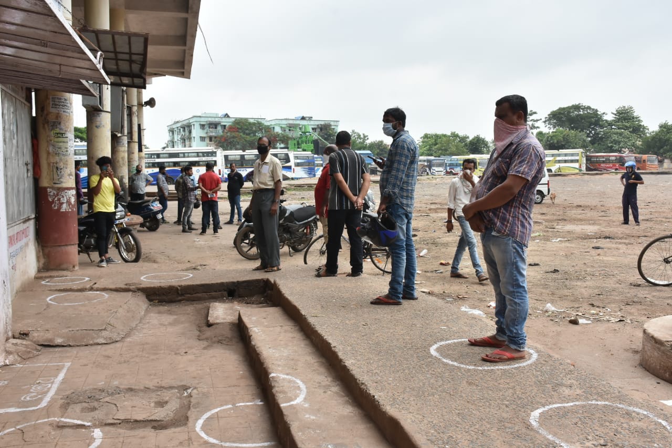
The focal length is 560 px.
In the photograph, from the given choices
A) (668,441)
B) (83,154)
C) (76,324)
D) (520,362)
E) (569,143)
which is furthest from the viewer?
(569,143)

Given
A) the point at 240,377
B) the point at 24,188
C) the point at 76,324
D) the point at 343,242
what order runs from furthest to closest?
the point at 343,242, the point at 24,188, the point at 76,324, the point at 240,377

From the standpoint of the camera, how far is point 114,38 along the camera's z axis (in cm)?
809

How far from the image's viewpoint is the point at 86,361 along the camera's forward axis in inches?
175

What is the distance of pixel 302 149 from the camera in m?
76.4

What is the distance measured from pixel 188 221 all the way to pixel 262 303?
8263 mm

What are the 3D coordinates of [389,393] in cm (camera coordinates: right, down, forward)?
(28, 90, 296)

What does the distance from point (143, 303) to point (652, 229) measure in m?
12.5

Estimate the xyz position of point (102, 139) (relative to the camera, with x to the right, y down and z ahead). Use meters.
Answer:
(-4.21, -1.51, 10.08)

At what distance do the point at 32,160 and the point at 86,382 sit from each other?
447 cm

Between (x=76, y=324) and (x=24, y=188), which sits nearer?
(x=76, y=324)

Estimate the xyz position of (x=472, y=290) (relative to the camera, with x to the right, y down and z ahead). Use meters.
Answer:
(1.78, 0.86, 7.31)

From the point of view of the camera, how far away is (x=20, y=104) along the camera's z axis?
696 cm

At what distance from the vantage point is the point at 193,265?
891 cm

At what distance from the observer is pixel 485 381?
3137 millimetres

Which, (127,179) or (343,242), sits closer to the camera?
(343,242)

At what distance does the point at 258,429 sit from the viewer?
332cm

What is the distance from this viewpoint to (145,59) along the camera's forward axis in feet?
29.6

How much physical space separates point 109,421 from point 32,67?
380 centimetres

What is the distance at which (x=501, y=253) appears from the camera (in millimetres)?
3467

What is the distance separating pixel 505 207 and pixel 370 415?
1.50 m

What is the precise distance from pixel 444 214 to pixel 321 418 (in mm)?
16835

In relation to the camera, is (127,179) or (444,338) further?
(127,179)
